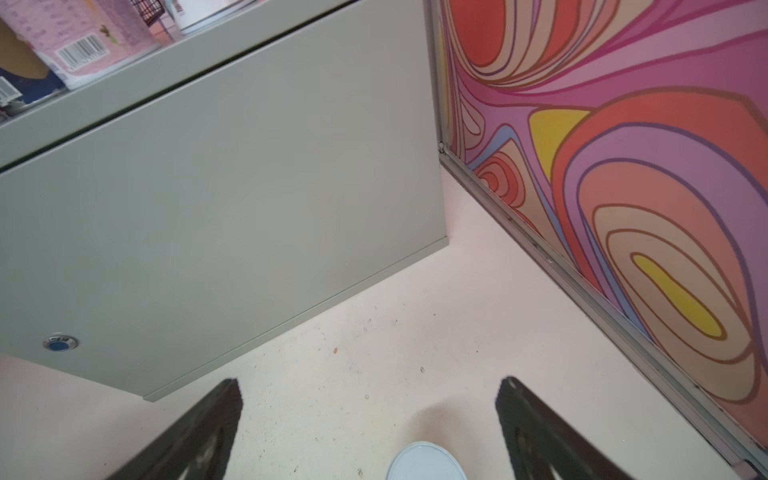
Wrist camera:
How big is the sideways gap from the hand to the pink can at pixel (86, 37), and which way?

7.4 inches to the left

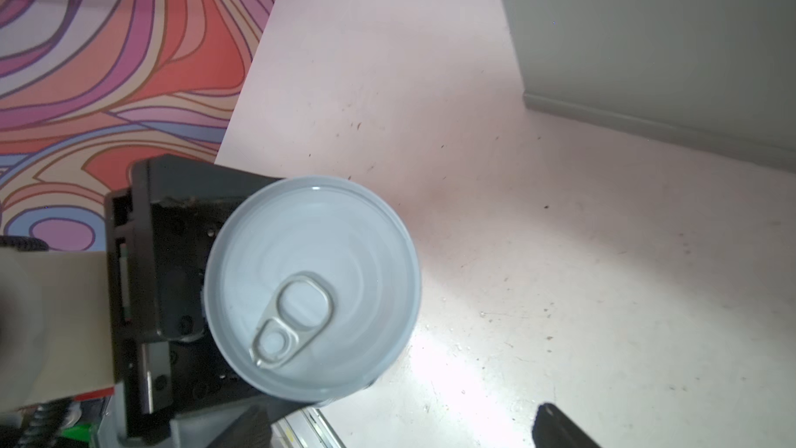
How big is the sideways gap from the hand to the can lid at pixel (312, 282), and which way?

1.2 inches to the left

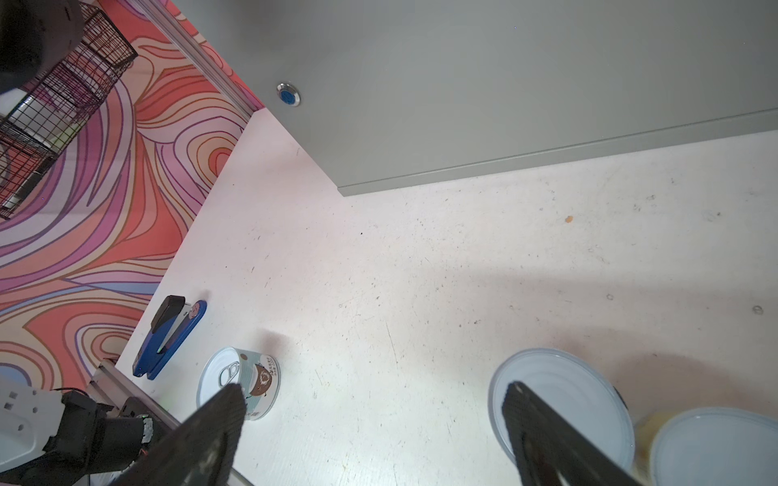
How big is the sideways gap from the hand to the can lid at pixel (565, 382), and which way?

4.9 inches to the right

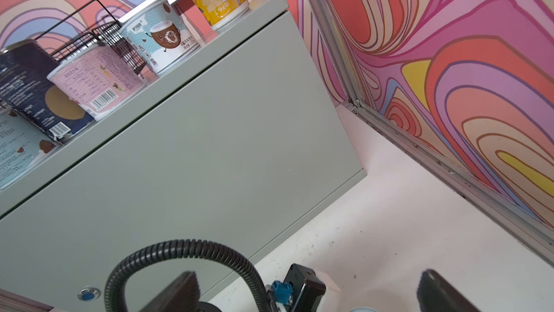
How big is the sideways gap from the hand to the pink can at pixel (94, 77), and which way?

9.7 inches to the left

